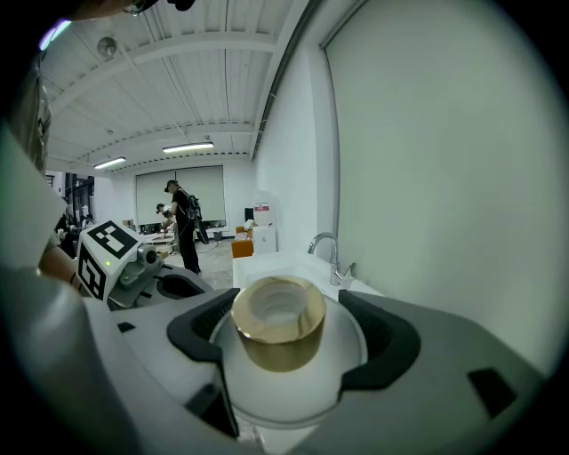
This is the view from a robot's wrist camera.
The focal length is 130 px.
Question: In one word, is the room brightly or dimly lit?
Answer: Brightly

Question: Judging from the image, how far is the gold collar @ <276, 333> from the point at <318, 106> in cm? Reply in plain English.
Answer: Roughly 105.6cm.

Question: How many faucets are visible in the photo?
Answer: There is one faucet visible.

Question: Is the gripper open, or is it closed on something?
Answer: Closed on an object

